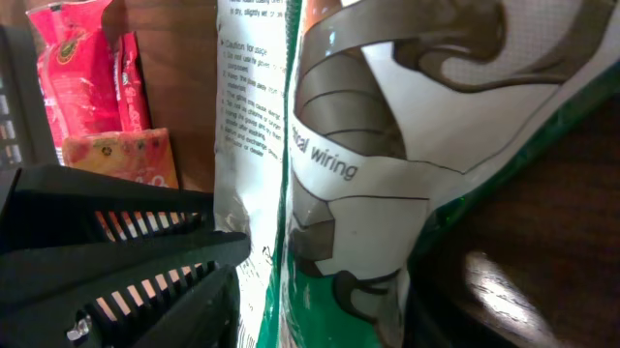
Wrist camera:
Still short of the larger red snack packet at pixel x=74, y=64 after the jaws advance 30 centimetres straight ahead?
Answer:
No
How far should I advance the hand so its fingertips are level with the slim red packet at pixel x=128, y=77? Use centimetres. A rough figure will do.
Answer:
13
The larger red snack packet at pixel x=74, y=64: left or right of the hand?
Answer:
left
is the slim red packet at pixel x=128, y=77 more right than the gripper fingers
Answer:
No
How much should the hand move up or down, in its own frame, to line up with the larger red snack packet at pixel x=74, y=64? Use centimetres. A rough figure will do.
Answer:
5 up
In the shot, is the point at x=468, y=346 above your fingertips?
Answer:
No
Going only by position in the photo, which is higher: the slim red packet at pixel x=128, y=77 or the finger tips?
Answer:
The slim red packet at pixel x=128, y=77
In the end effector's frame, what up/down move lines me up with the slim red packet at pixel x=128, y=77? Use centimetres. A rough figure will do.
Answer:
4 up
